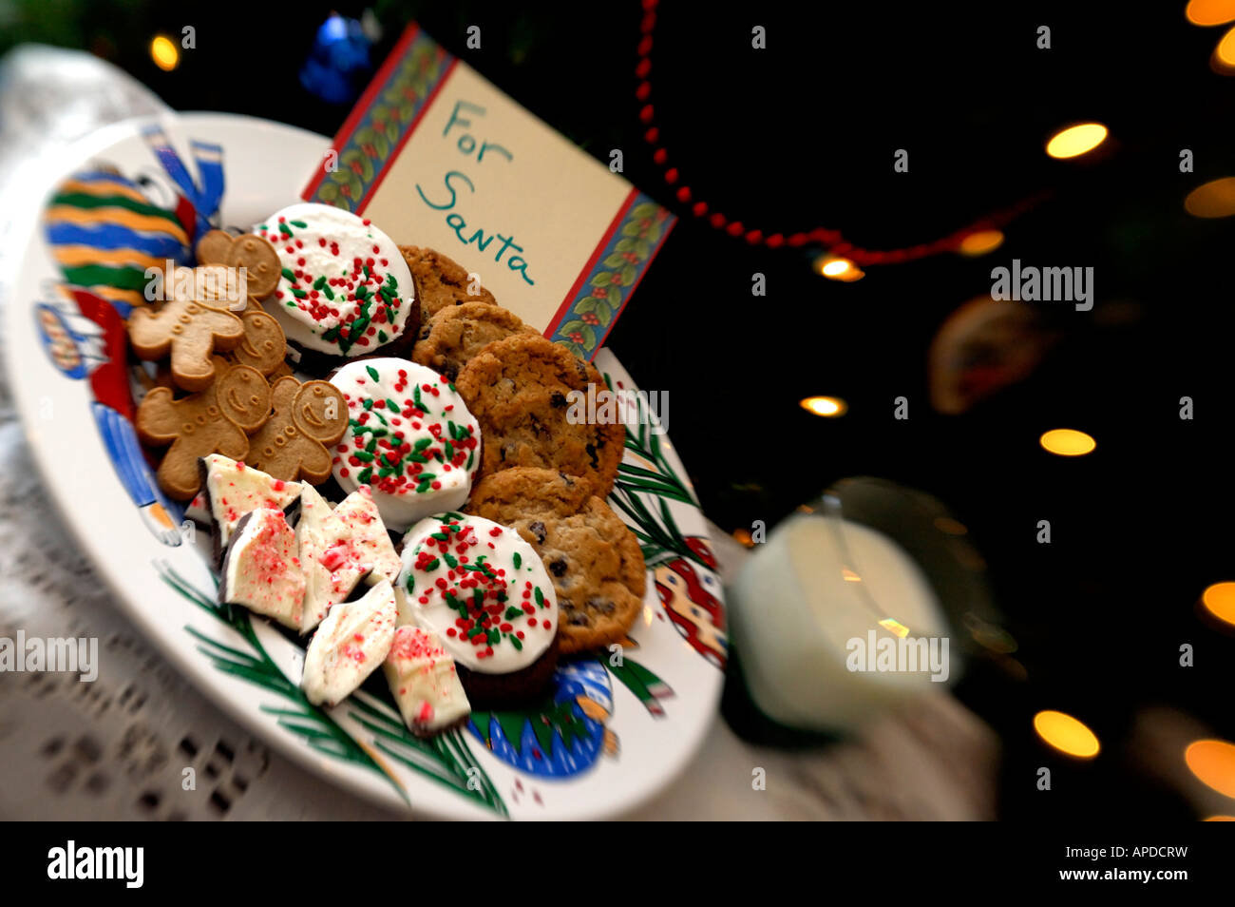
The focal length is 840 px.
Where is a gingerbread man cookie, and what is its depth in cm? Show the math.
Location: (202, 425)
Endpoints: (159, 467), (270, 386)
Apparent span = sqrt((270 - 159)^2 + (467 - 386)^2) = 137 px
True span: about 4.1 cm
Distance = focal length * true span / apparent span = 840 * 4.1 / 137 = 25.1 cm
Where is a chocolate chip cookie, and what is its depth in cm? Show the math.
Location: (571, 551)
Endpoints: (511, 470), (628, 627)
Apparent span = sqrt((628 - 511)^2 + (627 - 470)^2) = 196 px
True span: about 7.2 cm
Distance = focal length * true span / apparent span = 840 * 7.2 / 196 = 30.9 cm
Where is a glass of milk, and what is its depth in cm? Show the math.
Location: (856, 607)
Endpoints: (745, 685), (964, 530)
Apparent span = sqrt((964 - 745)^2 + (685 - 530)^2) = 268 px
True span: about 9.6 cm
Distance = focal length * true span / apparent span = 840 * 9.6 / 268 = 30.1 cm
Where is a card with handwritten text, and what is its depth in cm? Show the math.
Location: (492, 196)
Endpoints: (358, 103), (633, 292)
Apparent span = sqrt((633 - 358)^2 + (292 - 103)^2) = 334 px
True span: about 11.7 cm
Distance = focal length * true span / apparent span = 840 * 11.7 / 334 = 29.4 cm
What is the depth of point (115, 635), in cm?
21.4
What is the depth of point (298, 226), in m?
0.297
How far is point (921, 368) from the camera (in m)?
0.314
